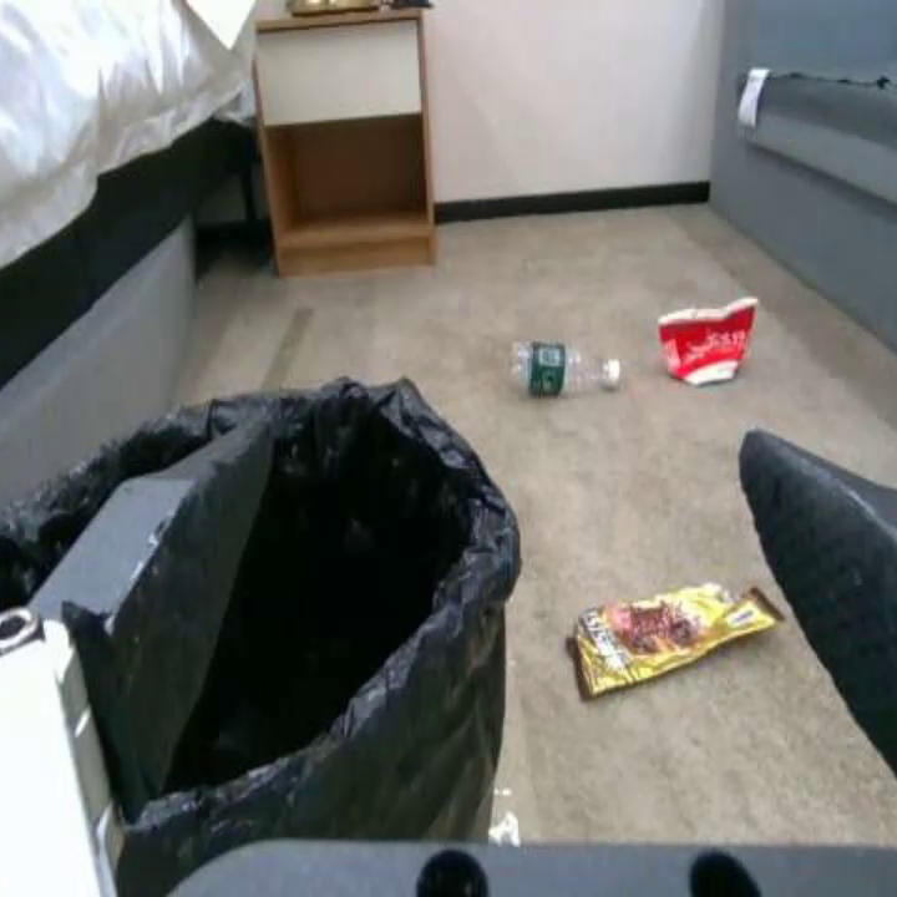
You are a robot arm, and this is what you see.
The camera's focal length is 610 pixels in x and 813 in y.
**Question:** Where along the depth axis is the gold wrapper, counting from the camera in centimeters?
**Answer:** 61.1

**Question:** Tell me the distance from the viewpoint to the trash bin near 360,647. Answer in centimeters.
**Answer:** 43.6

